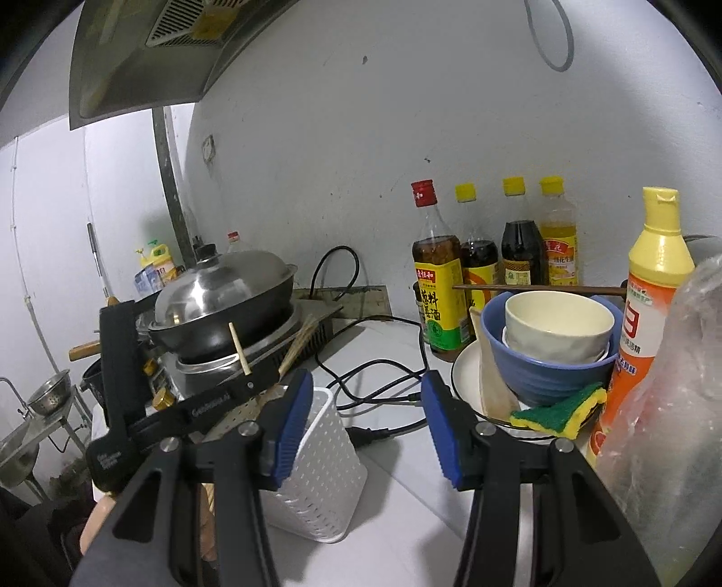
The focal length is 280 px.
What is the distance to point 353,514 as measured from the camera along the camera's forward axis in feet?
0.675

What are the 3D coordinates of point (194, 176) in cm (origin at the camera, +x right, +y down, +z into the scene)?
(-71.2, -52.2, 90.8)

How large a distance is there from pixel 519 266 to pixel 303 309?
1.303 ft

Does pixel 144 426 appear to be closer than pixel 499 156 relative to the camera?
Yes

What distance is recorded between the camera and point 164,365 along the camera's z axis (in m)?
0.469

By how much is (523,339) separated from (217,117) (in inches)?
40.33

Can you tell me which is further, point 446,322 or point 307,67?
point 307,67

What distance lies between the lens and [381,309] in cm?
60.8

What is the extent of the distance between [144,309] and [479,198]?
1.140 m

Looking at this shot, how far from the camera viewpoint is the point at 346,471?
20.9 cm

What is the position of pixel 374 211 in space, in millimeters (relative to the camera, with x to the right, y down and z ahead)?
(17, -176, 524)

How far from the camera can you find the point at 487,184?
37.7 centimetres

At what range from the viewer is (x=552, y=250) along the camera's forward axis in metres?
0.313

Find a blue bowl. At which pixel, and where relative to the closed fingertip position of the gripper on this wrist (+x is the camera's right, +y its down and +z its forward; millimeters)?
(542,375), offset (143, 23, 58)

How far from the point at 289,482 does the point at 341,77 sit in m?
0.627

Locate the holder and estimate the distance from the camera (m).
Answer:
(325, 461), 0.184 m

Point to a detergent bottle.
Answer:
[650,316]

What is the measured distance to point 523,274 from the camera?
324 mm

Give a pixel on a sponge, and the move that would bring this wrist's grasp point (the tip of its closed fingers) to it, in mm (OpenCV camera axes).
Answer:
(564, 407), offset (158, 47, 38)

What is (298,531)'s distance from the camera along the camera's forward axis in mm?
180

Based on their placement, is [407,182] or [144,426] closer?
[144,426]
